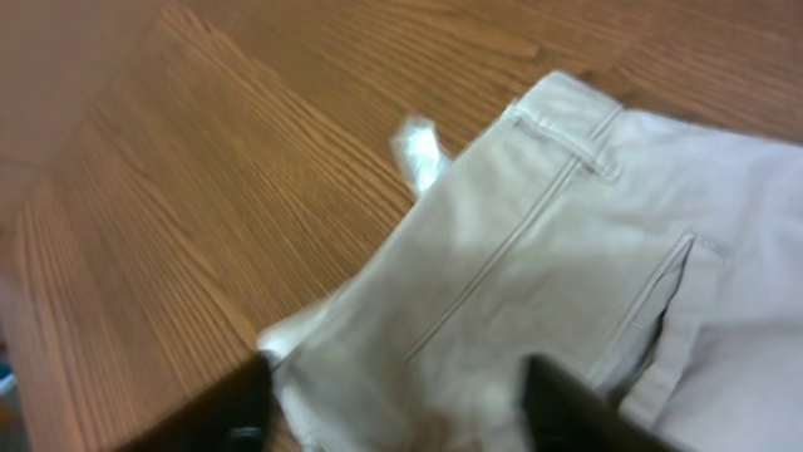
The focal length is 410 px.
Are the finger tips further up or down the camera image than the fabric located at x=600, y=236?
down
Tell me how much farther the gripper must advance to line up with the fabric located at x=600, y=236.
about 122 millimeters
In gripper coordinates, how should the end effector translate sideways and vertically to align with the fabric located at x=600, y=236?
right 107 millimeters, down 24 millimeters
